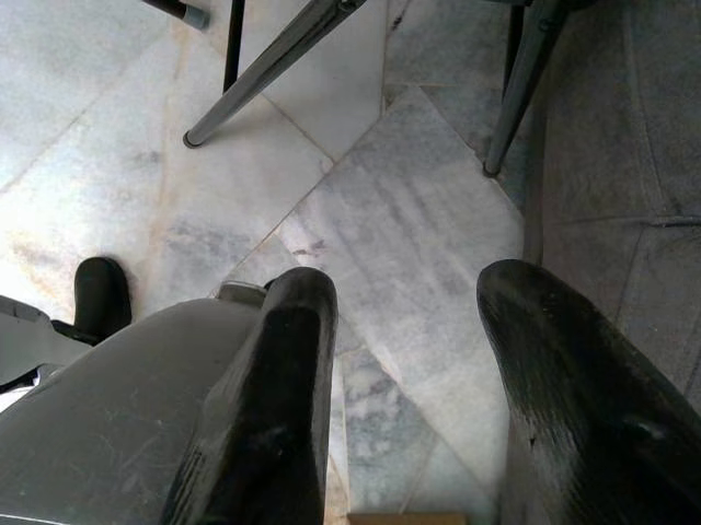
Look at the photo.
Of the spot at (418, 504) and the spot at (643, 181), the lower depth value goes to the spot at (643, 181).
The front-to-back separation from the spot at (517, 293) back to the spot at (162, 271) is 22in.
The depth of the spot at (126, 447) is 4in.
